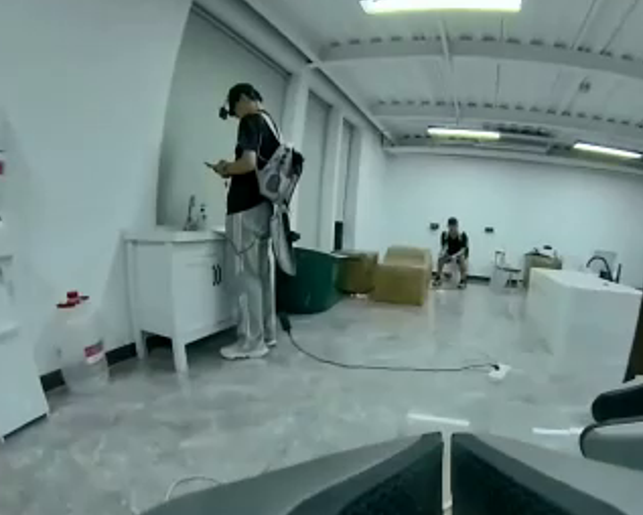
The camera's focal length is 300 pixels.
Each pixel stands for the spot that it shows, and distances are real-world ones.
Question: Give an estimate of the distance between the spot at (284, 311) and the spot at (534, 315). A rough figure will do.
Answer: Approx. 2.7 meters.

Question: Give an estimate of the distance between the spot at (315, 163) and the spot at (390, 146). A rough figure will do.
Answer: Approx. 1.7 meters.

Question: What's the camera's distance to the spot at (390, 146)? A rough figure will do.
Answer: Approx. 5.5 meters.

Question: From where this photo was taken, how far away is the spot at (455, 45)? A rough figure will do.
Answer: Approx. 2.8 meters.

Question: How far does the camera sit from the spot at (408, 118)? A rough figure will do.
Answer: Approx. 4.9 meters.

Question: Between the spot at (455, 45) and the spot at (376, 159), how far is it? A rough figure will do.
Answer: Approx. 2.8 meters.

